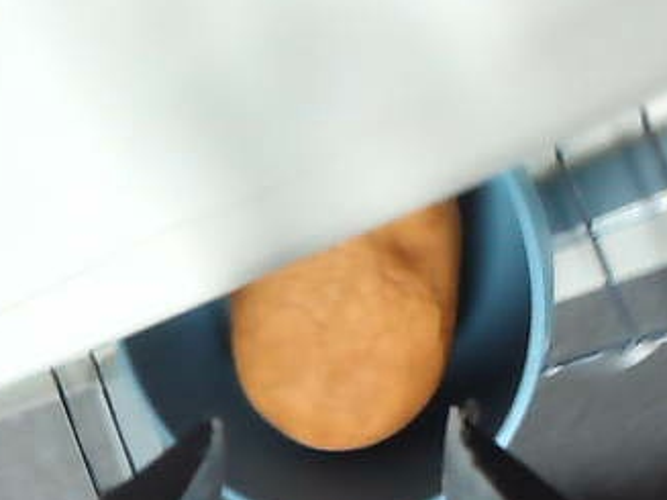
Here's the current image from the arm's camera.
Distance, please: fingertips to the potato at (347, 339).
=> ~86 mm
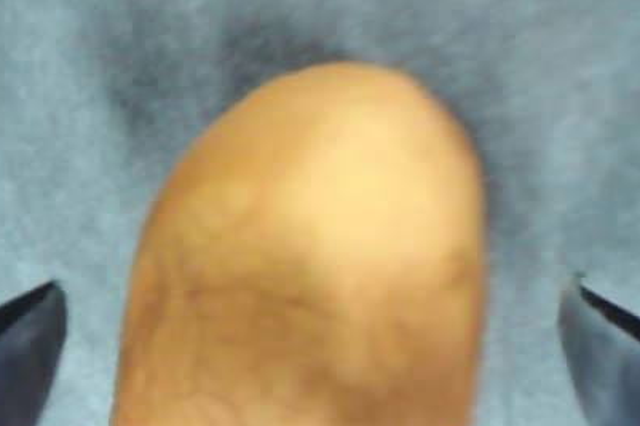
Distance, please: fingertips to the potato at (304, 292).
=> ~31 mm
